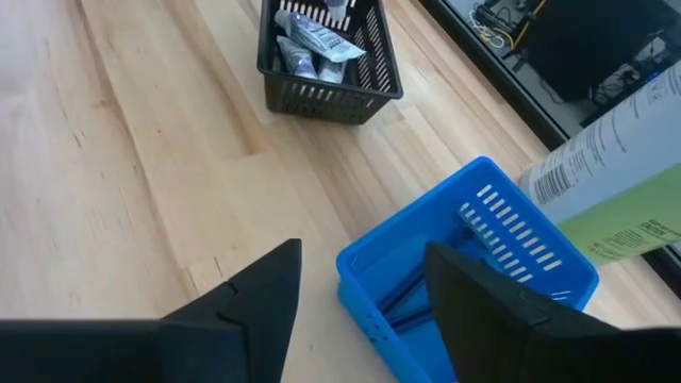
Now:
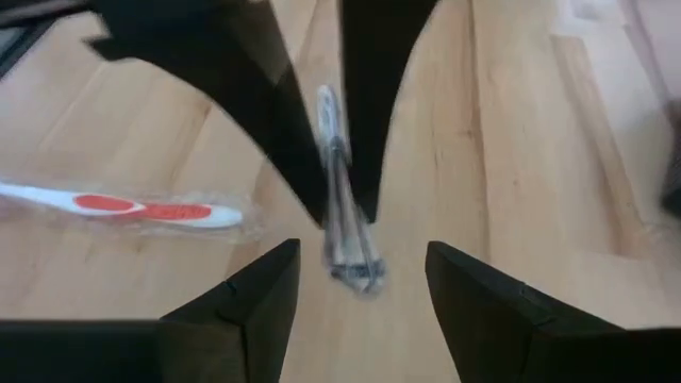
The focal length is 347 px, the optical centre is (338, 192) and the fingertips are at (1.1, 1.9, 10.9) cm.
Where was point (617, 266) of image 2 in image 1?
[252, 163]
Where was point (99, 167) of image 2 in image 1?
out of view
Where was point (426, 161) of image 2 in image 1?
[65, 143]
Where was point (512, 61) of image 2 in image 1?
[129, 22]
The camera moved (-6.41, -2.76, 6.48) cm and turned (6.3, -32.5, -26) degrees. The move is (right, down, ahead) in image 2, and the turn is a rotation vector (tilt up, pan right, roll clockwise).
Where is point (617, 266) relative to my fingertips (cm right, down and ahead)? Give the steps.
Same point in image 1: (252, 163)
Lens distortion: small
Corrected for the turn = (252, 163) rotated by (-6.3, 32.5, 26) degrees = (461, 211)
Disparity in x = 461 - 617 = -156 px
Pixels from centre = 461 - 338 = 123 px
Depth = (focal length · move right - pixels from centre · move ahead) / disparity = (347 · (-6.41) - 123 · 6.48) / (-156) = (-2224.27 - 797.04) / (-156) = -3021.31 / (-156) = 19.4 cm
Right of the camera ≈ 15.8 cm
Down from the camera ≈ 4.2 cm
From the fingertips = (right, down, depth) - fingertips = (15.8, 4.2, 19.4) - (1.1, 1.9, 10.9) = (14.7, 2.3, 8.5) cm
Is that point where the fingertips would close? no
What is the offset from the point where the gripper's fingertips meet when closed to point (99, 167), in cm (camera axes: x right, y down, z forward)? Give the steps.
Same point in image 1: out of view, so can't triangulate
Depth by eye ≈ 20.4 cm
Right of the camera ≈ -14.2 cm
Down from the camera ≈ -1.5 cm
From the fingertips = (right, down, depth) - fingertips = (-14.2, -1.5, 20.4) - (1.1, 1.9, 10.9) = (-15.3, -3.4, 9.5) cm
Is that point where the fingertips would close? no
